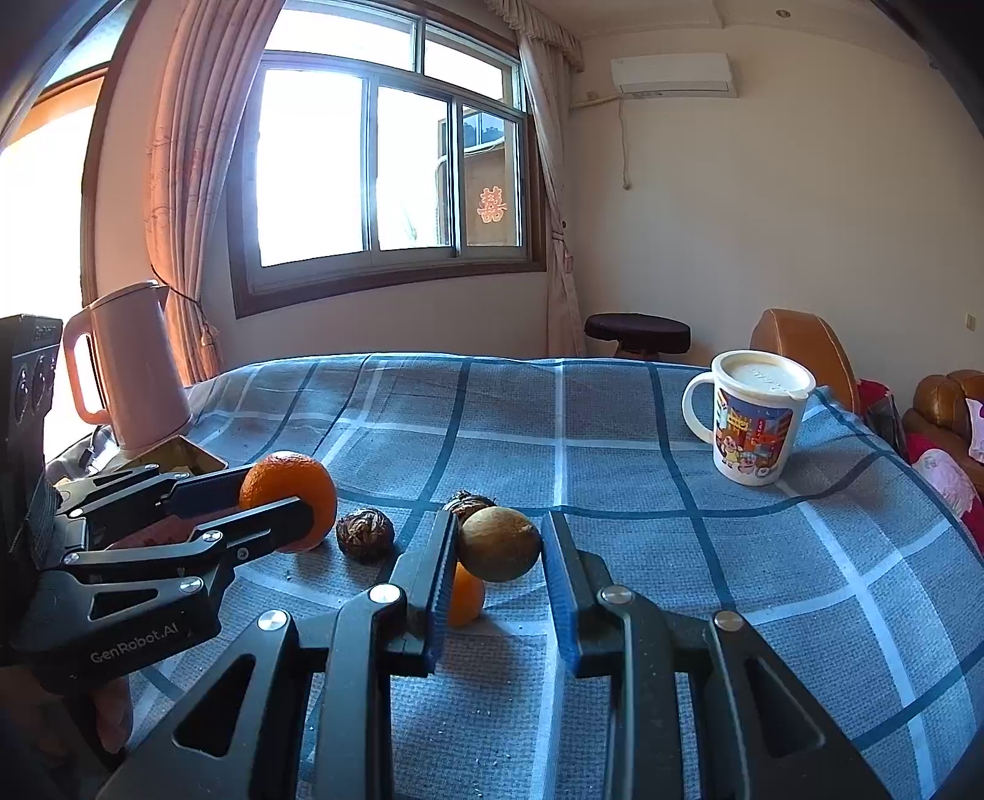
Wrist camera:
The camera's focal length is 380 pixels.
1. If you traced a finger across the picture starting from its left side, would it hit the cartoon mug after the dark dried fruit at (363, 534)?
yes
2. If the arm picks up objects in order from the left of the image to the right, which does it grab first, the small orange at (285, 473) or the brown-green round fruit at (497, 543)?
the small orange
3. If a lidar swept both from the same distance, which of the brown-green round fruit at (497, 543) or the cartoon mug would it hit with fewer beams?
the brown-green round fruit
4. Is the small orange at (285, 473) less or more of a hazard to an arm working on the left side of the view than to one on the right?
more
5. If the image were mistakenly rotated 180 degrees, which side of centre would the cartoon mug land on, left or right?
left
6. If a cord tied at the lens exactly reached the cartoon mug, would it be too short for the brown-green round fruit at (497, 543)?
no
